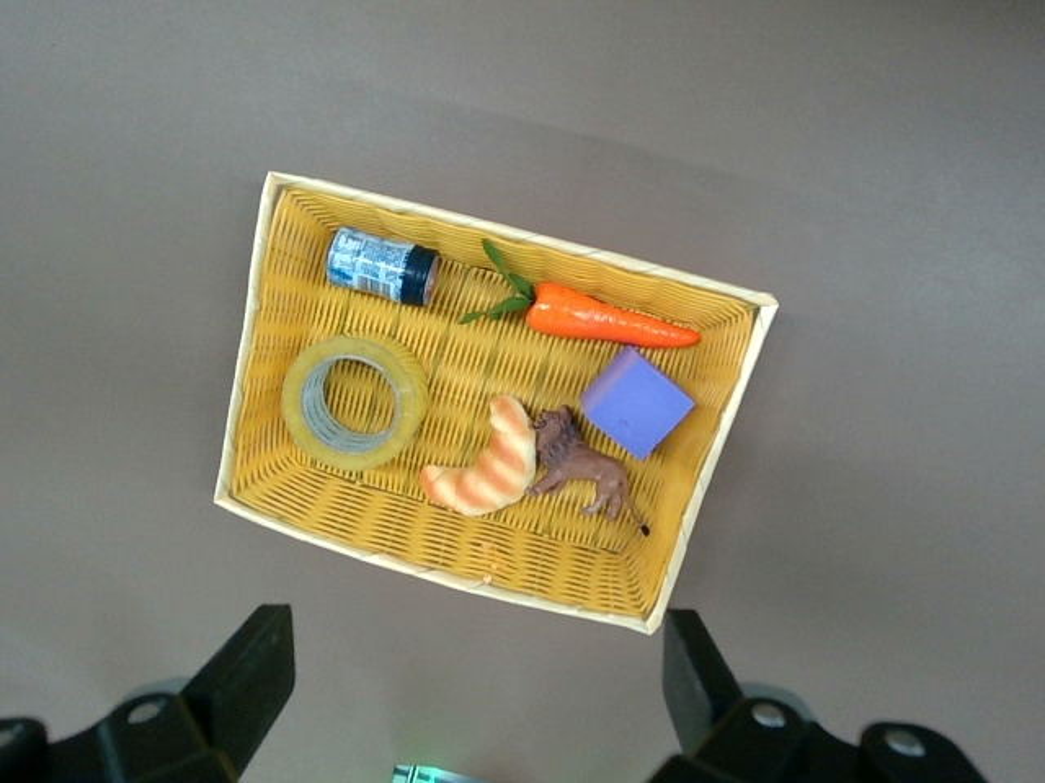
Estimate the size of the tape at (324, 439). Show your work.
True span ≈ 11.8 cm
Edges: (283, 403), (428, 403)
Span in the image = 428 - 283 = 145 px
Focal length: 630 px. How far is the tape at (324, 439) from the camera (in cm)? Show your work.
Distance = focal length * true span / span in the image = 630 * 11.8 / 145 = 51.3 cm
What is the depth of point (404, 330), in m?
0.550
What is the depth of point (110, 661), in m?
0.639
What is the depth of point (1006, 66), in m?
0.484
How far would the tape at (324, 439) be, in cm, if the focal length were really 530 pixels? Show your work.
Distance = focal length * true span / span in the image = 530 * 11.8 / 145 = 43.1 cm
